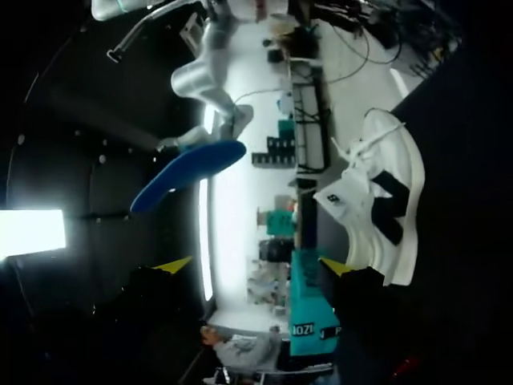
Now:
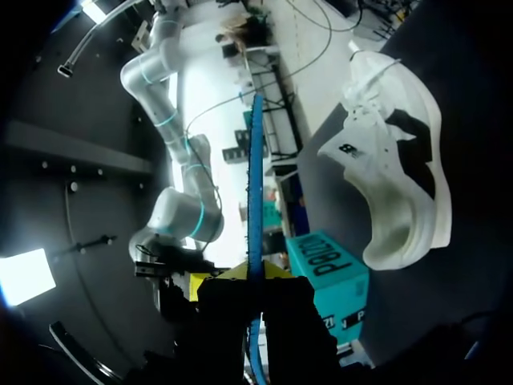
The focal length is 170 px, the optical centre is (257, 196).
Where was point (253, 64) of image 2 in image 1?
[295, 74]
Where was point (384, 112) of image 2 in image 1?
[373, 172]
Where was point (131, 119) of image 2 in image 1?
[169, 105]
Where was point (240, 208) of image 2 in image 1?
[258, 213]
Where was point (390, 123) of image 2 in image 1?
[376, 181]
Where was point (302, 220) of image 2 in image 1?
[312, 235]
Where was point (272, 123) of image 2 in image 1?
[305, 135]
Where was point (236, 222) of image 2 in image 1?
[253, 225]
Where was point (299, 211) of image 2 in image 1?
[311, 227]
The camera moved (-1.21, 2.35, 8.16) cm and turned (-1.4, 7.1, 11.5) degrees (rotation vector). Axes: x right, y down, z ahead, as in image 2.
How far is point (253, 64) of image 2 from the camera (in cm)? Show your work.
Same point in image 1: (295, 74)
Lens distortion: too large to triangulate
Depth ~ 299.4 cm
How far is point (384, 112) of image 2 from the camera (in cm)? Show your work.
Same point in image 1: (373, 172)
Lens distortion: too large to triangulate
Depth ~ 12.8 cm
